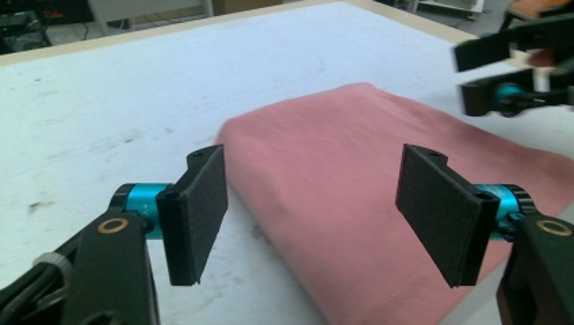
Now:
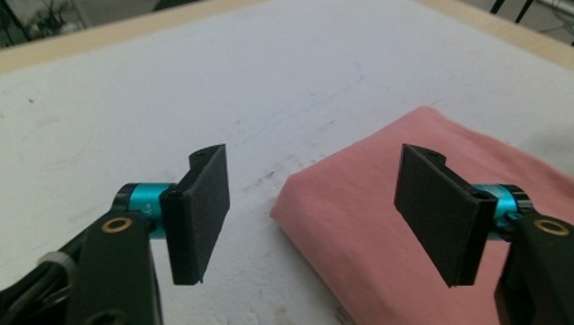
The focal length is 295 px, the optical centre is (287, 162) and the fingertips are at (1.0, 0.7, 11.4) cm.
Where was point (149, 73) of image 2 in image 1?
[139, 64]
